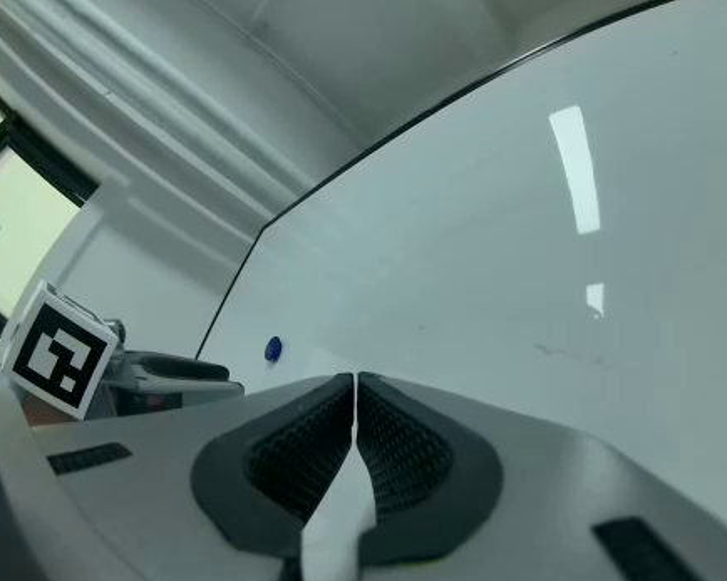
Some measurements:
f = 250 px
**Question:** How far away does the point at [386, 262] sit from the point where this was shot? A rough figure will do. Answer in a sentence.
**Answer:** It's about 0.23 metres away.

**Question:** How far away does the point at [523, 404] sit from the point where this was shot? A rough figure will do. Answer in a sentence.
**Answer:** It's about 0.11 metres away.

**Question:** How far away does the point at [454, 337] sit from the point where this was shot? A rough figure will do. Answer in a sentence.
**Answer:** It's about 0.15 metres away.

